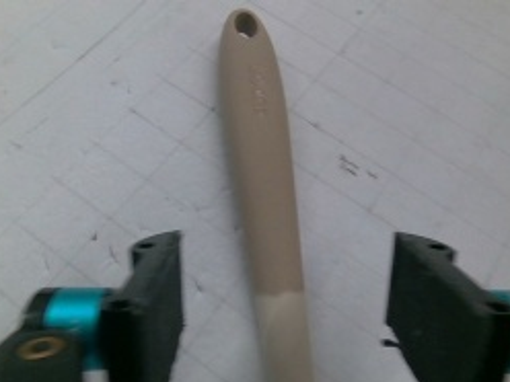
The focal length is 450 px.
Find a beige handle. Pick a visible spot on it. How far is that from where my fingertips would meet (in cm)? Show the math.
Where the fingertips would meet: at (280, 275), depth ≈ 11.4 cm
Beige handle: at (249, 81), depth ≈ 16.4 cm
Ahead = object depth - fingertip depth = 16.4 - 11.4 = 5.0 cm
Right of the fingertips ≈ -0.7 cm
Down from the fingertips ≈ -6.9 cm
Straight-line distance = sqrt(ahead^2 + right^2 + down^2) = sqrt(5.0^2 + (-0.7)^2 + (-6.9)^2) = 8.5 cm
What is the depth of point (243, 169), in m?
0.155
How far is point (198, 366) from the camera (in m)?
0.135
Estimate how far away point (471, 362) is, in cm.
6.9
